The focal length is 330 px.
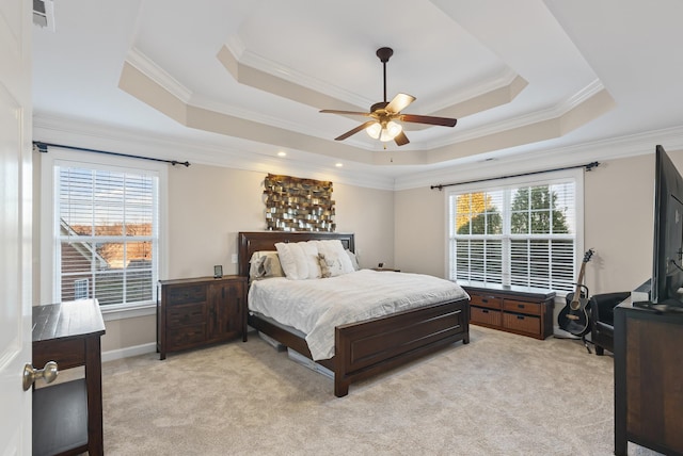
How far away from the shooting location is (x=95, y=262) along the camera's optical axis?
3465 mm

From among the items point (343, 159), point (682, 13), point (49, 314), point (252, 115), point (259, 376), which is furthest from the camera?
point (343, 159)

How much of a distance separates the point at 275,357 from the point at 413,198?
3.74 meters

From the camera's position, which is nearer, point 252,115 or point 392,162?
point 252,115

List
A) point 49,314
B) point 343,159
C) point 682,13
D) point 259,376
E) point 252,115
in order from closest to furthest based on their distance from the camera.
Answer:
point 682,13 → point 49,314 → point 259,376 → point 252,115 → point 343,159

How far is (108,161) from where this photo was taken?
3508 mm

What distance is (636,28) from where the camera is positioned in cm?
185

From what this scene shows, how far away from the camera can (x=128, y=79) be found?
268cm

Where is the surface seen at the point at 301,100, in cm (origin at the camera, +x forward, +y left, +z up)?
(358, 43, 136)

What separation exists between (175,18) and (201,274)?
110 inches

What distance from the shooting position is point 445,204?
555 cm

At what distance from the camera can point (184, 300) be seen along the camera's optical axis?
11.9 feet

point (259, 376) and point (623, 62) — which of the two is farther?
point (259, 376)

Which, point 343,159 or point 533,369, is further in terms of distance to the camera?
point 343,159

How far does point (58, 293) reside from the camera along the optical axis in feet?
10.6

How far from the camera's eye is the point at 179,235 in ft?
13.0

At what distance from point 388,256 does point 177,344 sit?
152 inches

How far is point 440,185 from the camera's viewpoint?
557 cm

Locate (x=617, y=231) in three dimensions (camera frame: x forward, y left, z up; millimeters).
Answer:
(3865, -3185, -43)

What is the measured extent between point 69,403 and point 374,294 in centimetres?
238

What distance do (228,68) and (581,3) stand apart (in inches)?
100

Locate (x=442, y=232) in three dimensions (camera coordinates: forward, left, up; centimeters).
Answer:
(561, -169, -8)

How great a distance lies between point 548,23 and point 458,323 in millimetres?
2941
